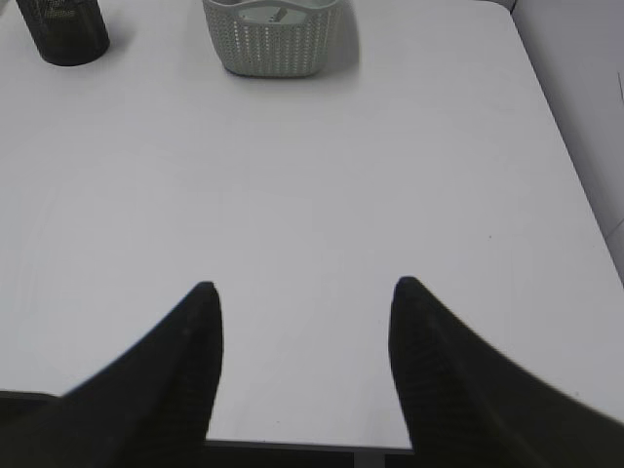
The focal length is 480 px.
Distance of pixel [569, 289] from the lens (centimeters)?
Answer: Around 38.5 cm
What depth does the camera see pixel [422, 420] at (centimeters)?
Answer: Around 9.7 cm
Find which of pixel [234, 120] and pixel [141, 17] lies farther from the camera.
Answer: Pixel [141, 17]
